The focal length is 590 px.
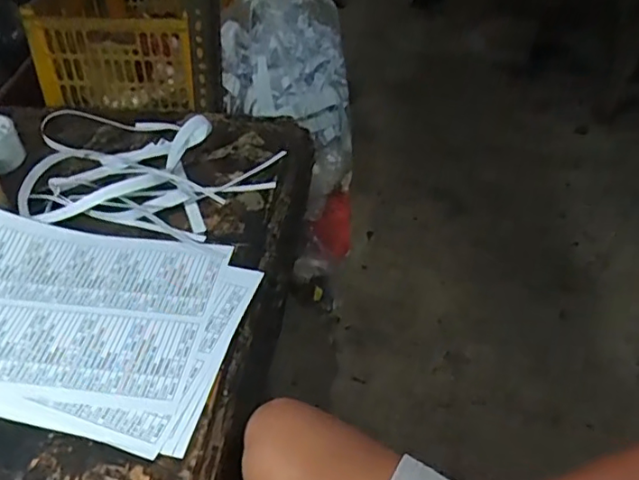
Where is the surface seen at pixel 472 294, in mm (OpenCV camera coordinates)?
(423, 153, 1658)

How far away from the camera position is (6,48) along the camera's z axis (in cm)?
110.5

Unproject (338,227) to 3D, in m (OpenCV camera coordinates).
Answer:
(0.032, -0.021, 1.060)

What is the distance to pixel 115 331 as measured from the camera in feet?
1.815

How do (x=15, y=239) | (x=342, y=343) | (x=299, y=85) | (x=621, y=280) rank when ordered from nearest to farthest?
(x=15, y=239) < (x=299, y=85) < (x=342, y=343) < (x=621, y=280)

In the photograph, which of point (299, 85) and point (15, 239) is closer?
point (15, 239)

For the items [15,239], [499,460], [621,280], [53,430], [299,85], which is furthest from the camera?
[621,280]

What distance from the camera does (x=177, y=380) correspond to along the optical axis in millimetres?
509

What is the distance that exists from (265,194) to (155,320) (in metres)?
0.222

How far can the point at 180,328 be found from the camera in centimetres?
55.5

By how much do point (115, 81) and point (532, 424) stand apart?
110.4 cm

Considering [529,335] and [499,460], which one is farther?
[529,335]

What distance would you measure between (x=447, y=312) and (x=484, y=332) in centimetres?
10.8

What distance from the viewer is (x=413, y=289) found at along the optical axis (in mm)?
1721

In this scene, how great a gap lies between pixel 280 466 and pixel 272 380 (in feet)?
3.115

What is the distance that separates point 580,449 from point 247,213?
3.303ft

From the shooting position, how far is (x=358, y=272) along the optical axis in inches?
70.87

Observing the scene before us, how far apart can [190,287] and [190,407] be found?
14.6cm

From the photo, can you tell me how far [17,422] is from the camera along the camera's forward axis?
0.481m

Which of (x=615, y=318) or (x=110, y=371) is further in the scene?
(x=615, y=318)

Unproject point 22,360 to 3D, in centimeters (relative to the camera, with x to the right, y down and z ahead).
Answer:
(-27.6, 11.2, 52.8)

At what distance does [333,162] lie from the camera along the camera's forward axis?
3.403 feet

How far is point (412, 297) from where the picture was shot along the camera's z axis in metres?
1.665
